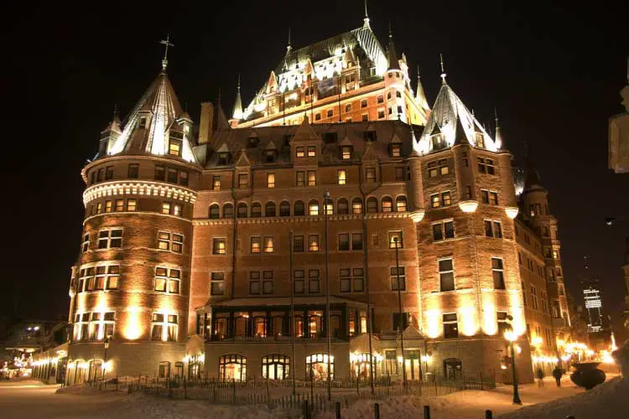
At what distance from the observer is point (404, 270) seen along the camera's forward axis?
5491 centimetres

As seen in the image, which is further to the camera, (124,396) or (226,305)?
(226,305)

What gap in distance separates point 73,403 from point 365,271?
30007 mm

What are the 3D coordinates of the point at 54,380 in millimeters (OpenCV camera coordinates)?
(-30382, 19912, 62438)

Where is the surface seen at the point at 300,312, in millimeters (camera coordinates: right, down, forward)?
(-1328, 9857, 51344)

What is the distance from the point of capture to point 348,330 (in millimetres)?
49594

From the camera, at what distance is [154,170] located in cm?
5694

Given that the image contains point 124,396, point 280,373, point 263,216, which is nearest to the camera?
point 124,396

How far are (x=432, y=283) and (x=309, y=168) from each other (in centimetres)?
1798

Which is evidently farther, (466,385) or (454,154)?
(454,154)

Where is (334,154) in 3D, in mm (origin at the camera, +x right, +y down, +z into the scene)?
(2263, -6306, 61438)

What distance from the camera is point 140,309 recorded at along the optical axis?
5244 centimetres

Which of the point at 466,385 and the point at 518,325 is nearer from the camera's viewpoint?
the point at 466,385

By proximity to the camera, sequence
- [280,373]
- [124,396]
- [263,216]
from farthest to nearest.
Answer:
[263,216]
[280,373]
[124,396]

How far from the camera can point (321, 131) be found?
65312mm

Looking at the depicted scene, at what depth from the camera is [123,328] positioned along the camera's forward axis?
51438 mm

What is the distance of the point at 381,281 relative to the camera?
54.6m

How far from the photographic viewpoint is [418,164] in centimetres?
5750

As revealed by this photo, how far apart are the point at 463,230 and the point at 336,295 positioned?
14196mm

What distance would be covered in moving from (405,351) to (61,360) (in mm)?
37905

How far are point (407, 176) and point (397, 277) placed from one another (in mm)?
11964

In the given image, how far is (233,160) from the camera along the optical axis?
62375 mm

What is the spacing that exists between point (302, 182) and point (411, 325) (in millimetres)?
19157
